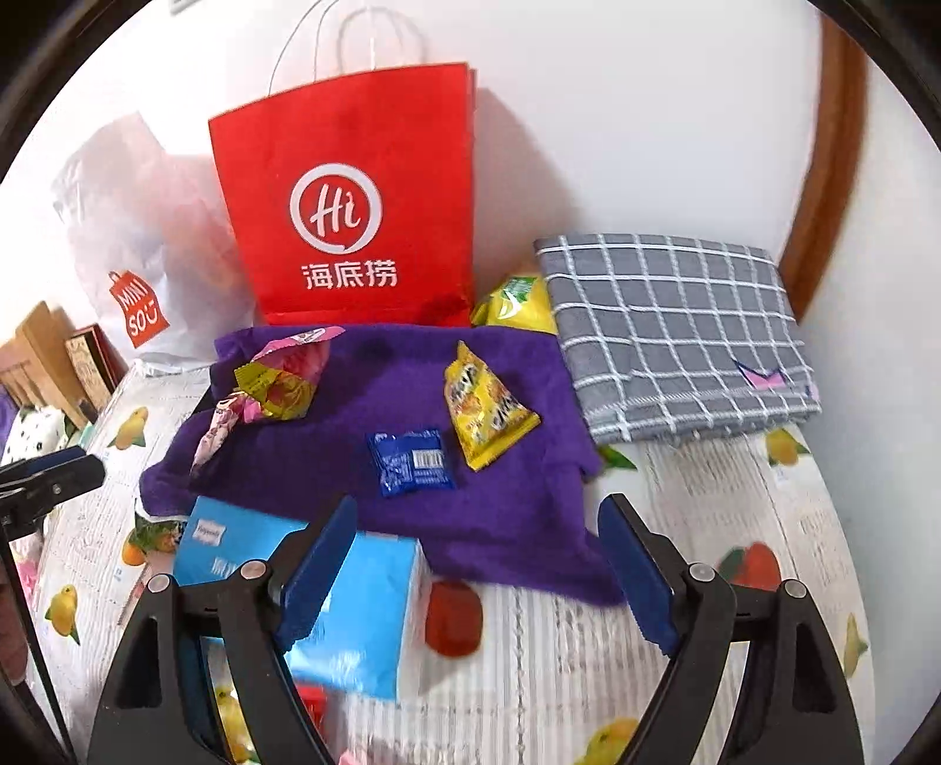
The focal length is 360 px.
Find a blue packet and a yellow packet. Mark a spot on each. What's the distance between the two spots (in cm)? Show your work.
Blue packet: pixel (410, 461), depth ≈ 24.9 cm
Yellow packet: pixel (488, 418), depth ≈ 26.3 cm
Offset across the image ≈ 6.3 cm
Depth offset = 26.3 − 24.9 = 1.4 cm
Distance = √(offset across the image² + depth offset²) = √(6.3² + 1.4²) = 6.5 cm
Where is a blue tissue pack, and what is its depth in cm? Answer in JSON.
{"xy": [364, 644], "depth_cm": 13.4}
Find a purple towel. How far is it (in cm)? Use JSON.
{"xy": [511, 524], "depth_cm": 23.5}
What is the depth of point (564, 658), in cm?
17.5
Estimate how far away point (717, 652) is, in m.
0.044
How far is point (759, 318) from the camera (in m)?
0.334
